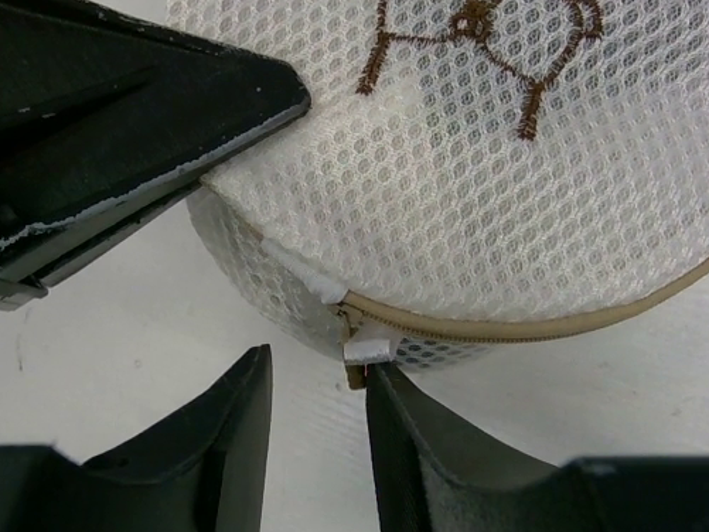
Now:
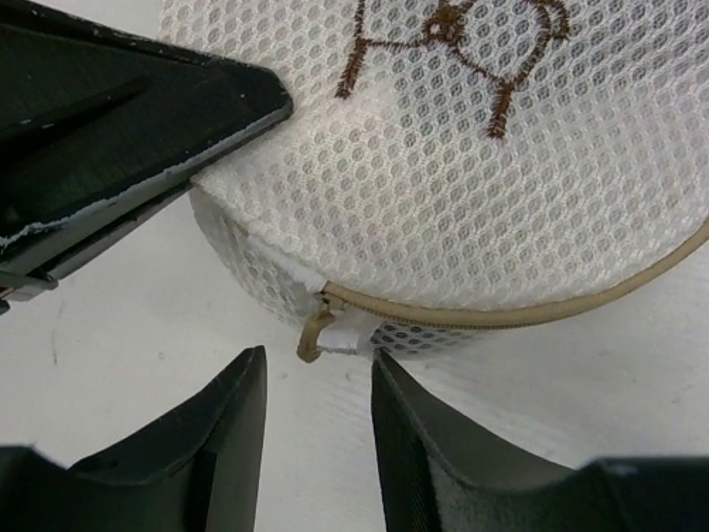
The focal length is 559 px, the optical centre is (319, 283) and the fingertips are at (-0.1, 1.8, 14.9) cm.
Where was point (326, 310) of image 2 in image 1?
[342, 322]
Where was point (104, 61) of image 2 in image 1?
[108, 47]
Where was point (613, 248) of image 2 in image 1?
[646, 256]
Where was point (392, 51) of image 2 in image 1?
[417, 46]
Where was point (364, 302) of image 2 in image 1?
[386, 314]
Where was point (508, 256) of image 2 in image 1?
[537, 264]
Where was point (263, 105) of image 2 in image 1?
[281, 100]
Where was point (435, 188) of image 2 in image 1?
[461, 192]
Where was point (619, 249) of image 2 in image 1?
[651, 257]
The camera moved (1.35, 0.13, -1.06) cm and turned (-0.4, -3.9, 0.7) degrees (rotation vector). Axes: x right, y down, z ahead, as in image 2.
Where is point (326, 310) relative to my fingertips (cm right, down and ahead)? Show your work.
Same point in image 1: (342, 322)
Lens distortion: small
Corrected for the turn = (342, 322) rotated by (0.4, 3.9, -0.7) degrees = (381, 318)
Shift in x = 381 - 326 = 55 px
Pixels from centre = 381 - 319 = 62 px
Depth = (focal length · move right - pixels from centre · move ahead) / shift = (559 · 1.35 - 62 · (-1.06)) / 55 = (754.65 - (-65.72)) / 55 = 820.37 / 55 = 14.9 cm
Right of the camera = (x - centre x) · depth / focal length = (326 - 319) · 14.9 / 559 = 0.2 cm
Down from the camera = (y - centre y) · depth / focal length = (310 - 283) · 14.9 / 559 = 0.7 cm
From the fingertips = (right, down, depth) - fingertips = (0.2, 0.7, 14.9) - (-0.1, 1.8, 14.9) = (0.3, -1.1, 0.0) cm
Between the fingers? maybe
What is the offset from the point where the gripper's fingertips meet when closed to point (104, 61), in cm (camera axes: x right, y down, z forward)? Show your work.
Same point in image 1: (108, 47)
Lens distortion: small
Corrected for the turn = (108, 47) rotated by (0.4, 3.9, -0.7) degrees = (147, 50)
Shift in x = 147 - 104 = 43 px
Pixels from centre = 147 - 319 = -172 px
Depth = (focal length · move right - pixels from centre · move ahead) / shift = (559 · 1.35 - (-172) · (-1.06)) / 43 = (754.65 - 182.32) / 43 = 572.33 / 43 = 13.3 cm
Right of the camera = (x - centre x) · depth / focal length = (104 - 319) · 13.3 / 559 = -5.1 cm
Down from the camera = (y - centre y) · depth / focal length = (61 - 283) · 13.3 / 559 = -5.3 cm
From the fingertips = (right, down, depth) - fingertips = (-5.1, -5.3, 13.3) - (-0.1, 1.8, 14.9) = (-5.0, -7.1, -1.6) cm
Between the fingers? no
